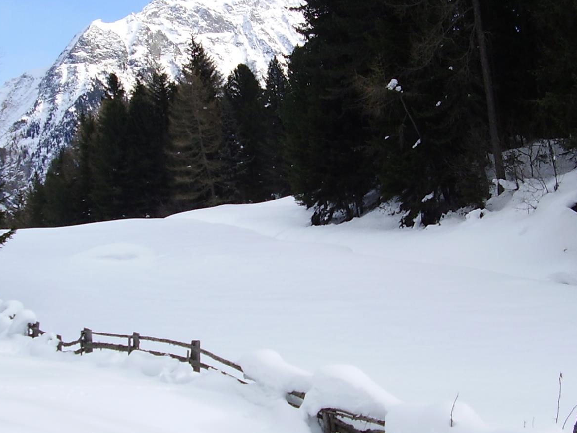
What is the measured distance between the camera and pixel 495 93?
67.1ft

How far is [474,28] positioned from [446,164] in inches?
189

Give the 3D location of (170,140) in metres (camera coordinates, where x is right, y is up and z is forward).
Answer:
(-10.07, 6.55, 45.38)

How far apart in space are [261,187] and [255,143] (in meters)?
3.82

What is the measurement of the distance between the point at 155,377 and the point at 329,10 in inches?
798

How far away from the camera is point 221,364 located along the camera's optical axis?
10.9 meters

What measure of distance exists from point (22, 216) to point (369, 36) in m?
52.7

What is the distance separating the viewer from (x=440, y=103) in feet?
61.8

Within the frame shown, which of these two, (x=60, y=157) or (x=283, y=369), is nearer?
(x=283, y=369)

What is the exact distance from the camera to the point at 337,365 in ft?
19.2

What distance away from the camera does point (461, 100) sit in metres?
18.8

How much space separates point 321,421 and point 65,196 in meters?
51.4

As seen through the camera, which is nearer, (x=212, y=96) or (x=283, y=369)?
(x=283, y=369)

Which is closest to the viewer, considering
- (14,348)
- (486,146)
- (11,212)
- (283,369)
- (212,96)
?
(283,369)

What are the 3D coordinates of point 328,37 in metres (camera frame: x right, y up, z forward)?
(1.87, 8.39, 24.65)

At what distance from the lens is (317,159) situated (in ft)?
77.5

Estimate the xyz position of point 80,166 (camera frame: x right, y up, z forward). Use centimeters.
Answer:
(-2061, 499, 5300)

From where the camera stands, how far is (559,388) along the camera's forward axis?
22.4 feet

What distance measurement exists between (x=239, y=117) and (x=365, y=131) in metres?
25.3

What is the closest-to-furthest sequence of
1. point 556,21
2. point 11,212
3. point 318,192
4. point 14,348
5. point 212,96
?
point 14,348 → point 556,21 → point 318,192 → point 212,96 → point 11,212

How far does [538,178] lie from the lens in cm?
1744

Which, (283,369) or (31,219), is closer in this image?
(283,369)

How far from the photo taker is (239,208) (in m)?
31.8
